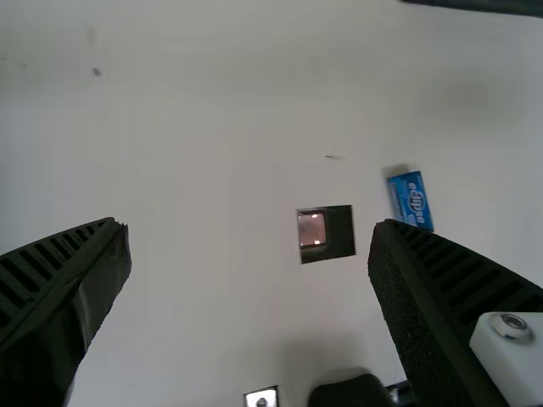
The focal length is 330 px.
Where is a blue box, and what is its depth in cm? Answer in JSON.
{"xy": [405, 186], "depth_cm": 40.8}
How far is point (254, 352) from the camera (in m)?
0.35
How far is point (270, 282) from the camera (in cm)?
35.9
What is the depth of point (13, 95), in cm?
29.5
